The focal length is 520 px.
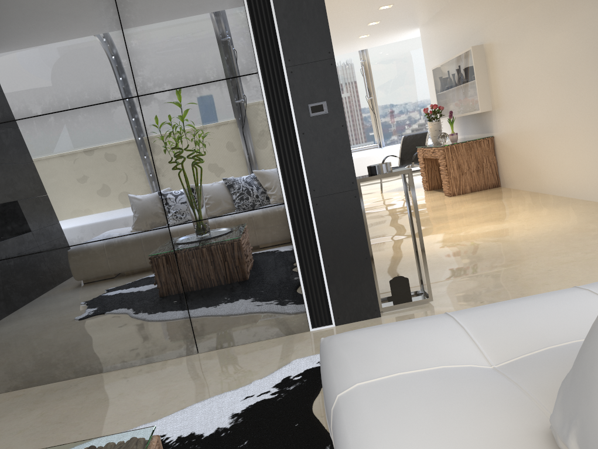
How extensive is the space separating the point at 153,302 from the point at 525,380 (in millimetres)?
2389

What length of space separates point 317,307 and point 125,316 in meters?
1.18

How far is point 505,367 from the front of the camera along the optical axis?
1381 mm

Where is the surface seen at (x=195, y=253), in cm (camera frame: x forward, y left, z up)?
(314, 63, -18)

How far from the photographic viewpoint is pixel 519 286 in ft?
10.8

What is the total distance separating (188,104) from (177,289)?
1106mm

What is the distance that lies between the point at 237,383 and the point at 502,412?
1.79m

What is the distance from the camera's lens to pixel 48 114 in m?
3.00

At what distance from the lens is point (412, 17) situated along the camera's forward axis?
8792 millimetres

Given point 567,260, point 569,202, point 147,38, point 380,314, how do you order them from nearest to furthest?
point 147,38 → point 380,314 → point 567,260 → point 569,202

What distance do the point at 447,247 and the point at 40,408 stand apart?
3.39m

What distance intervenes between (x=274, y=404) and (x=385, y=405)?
1219mm

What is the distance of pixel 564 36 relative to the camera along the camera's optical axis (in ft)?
17.5

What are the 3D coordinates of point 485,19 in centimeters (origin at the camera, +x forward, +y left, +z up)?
(703, -253, 277)

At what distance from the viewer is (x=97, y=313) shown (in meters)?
3.17

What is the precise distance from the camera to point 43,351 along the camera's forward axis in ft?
10.5

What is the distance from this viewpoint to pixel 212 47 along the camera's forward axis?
298cm

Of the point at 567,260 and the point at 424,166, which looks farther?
the point at 424,166

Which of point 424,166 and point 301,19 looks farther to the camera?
point 424,166

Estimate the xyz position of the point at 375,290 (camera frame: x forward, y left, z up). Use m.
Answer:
(3.22, -0.48, -0.41)

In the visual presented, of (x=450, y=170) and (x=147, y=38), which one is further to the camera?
(x=450, y=170)

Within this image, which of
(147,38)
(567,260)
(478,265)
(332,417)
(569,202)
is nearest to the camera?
(332,417)

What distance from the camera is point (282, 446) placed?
6.61ft
